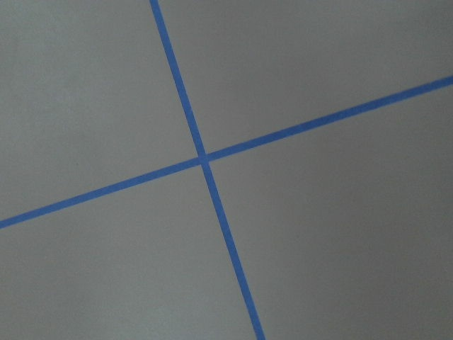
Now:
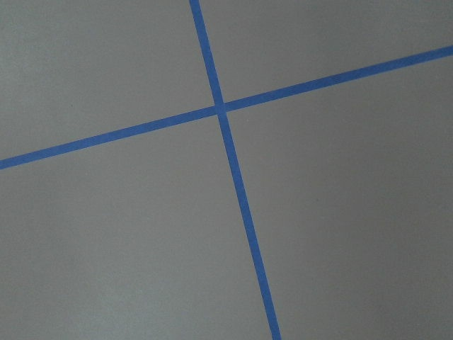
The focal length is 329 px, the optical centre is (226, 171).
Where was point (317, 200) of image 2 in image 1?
[296, 236]
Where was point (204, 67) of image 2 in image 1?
[187, 124]
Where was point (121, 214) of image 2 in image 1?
[123, 256]
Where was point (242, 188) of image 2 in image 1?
[227, 228]
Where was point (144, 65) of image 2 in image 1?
[135, 126]
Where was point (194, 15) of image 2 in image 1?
[175, 80]
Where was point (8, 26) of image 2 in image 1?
[23, 102]
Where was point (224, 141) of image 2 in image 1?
[209, 187]
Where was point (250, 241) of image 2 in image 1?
[238, 277]
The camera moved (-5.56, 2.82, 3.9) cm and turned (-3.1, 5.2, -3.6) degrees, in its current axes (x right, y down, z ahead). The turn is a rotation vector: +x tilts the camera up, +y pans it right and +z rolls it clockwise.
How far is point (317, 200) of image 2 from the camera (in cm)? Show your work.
Match in image 1: (296, 236)
Lens distortion: small
Corrected for the turn = (296, 236) rotated by (3.1, -5.2, 3.6) degrees = (261, 220)
Shift in x = 261 - 317 = -56 px
Pixels from centre = 261 - 226 = 35 px
Depth = (focal length · move right - pixels from centre · move ahead) / shift = (329 · (-5.56) - 35 · 3.9) / (-56) = (-1829.24 - 136.5) / (-56) = -1965.74 / (-56) = 35.1 cm
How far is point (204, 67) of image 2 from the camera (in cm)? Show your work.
Match in image 1: (187, 124)
Lens distortion: small
Corrected for the turn = (187, 124) rotated by (3.1, -5.2, 3.6) degrees = (159, 101)
Shift in x = 159 - 204 = -45 px
Pixels from centre = 159 - 226 = -67 px
Depth = (focal length · move right - pixels from centre · move ahead) / shift = (329 · (-5.56) - (-67) · 3.9) / (-45) = (-1829.24 - (-261.3)) / (-45) = -1567.94 / (-45) = 34.8 cm
